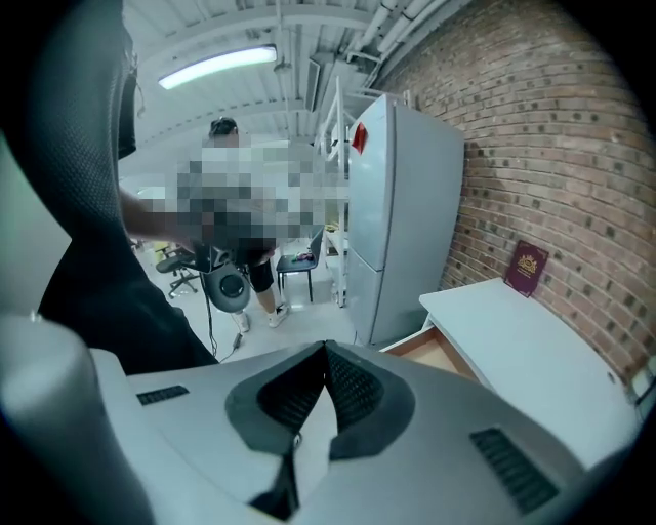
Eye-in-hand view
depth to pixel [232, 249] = 21.8 cm.
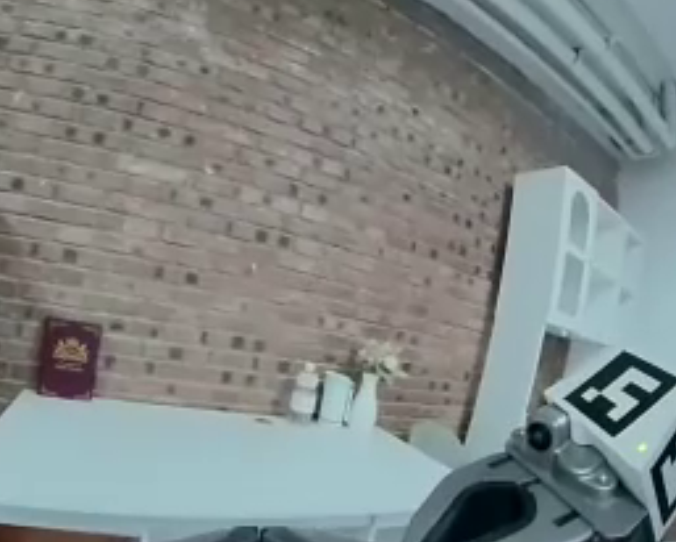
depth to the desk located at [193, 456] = 78.6 cm.
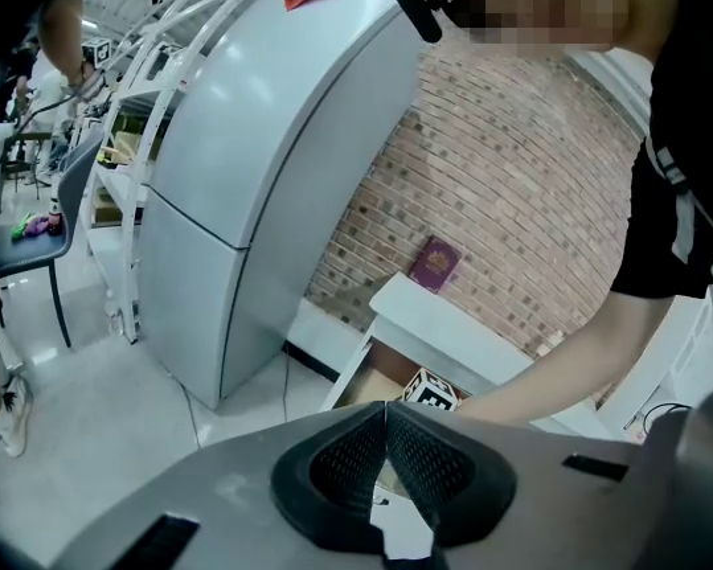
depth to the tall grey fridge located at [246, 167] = 37.8 cm.
